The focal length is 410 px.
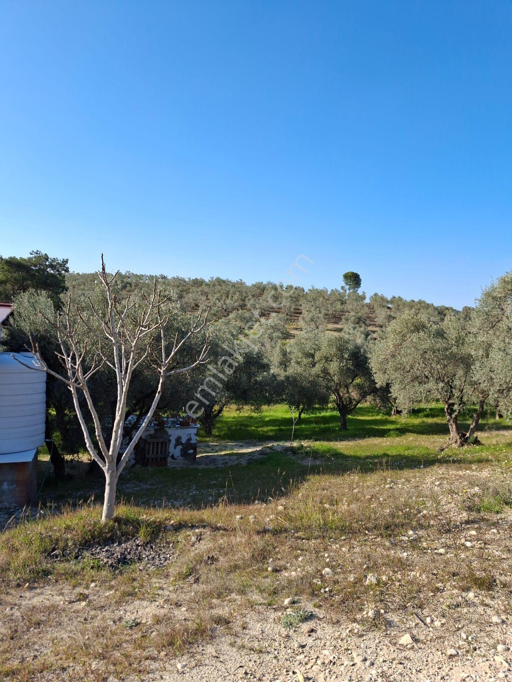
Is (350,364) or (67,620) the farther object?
(350,364)

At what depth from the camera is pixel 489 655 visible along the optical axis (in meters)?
4.07

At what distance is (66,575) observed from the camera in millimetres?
6098

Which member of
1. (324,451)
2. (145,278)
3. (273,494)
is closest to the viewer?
(273,494)

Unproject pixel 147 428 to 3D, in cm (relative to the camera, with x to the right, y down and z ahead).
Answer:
(-476, 383, 1777)

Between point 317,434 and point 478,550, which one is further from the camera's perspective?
point 317,434

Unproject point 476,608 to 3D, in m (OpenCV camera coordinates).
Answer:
(2.64, 3.21, 4.87)

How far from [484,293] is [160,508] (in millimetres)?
16168

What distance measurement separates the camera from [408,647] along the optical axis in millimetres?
4215

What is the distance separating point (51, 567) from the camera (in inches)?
248

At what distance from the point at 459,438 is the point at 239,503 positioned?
537 inches

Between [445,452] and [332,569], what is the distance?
13.9m

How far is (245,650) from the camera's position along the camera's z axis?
429 cm

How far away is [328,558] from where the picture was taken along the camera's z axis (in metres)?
6.30

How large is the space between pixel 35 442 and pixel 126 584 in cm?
788

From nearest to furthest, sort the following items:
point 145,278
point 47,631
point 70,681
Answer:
point 70,681 → point 47,631 → point 145,278

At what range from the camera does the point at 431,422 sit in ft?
97.6

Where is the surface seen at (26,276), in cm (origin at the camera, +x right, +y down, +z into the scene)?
(-1909, -534, 3372)

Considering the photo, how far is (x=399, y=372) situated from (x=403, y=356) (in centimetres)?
84

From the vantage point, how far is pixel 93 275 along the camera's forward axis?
71375 mm

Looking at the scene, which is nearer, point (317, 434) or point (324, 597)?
point (324, 597)

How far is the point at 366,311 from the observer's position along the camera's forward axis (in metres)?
78.6

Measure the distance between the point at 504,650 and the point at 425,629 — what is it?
2.46 feet
